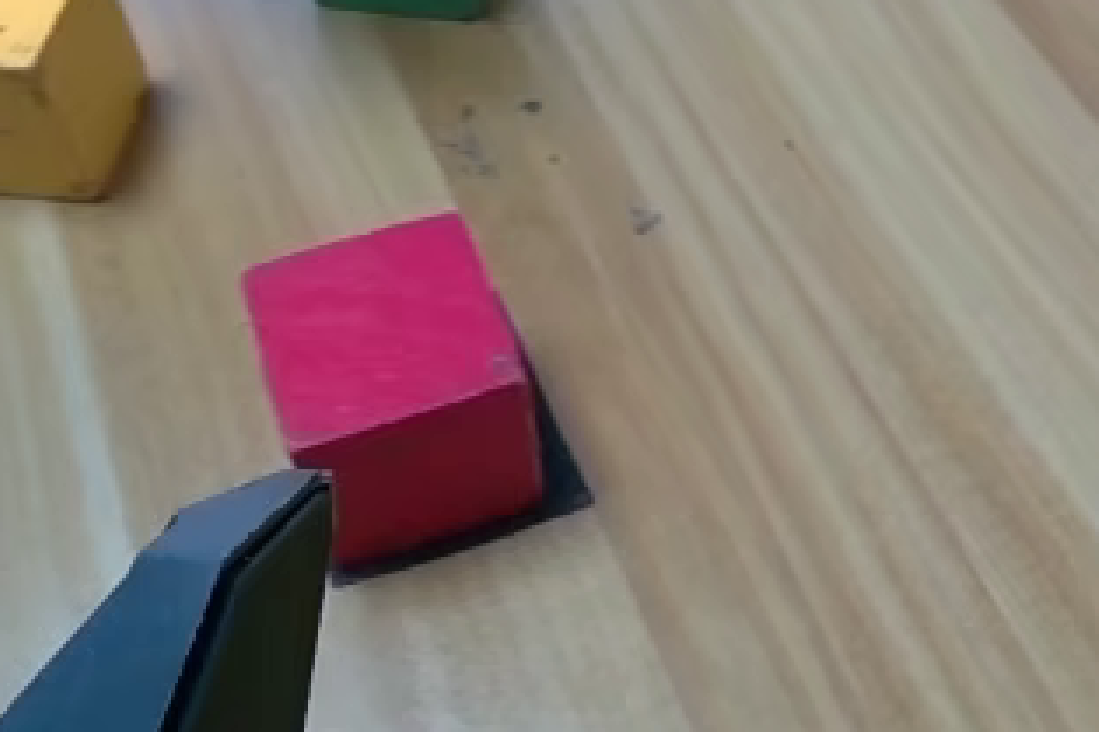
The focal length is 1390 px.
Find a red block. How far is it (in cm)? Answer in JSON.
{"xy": [390, 344], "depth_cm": 22.6}
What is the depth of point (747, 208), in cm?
29.1
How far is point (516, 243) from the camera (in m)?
0.287
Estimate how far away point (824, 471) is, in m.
0.256
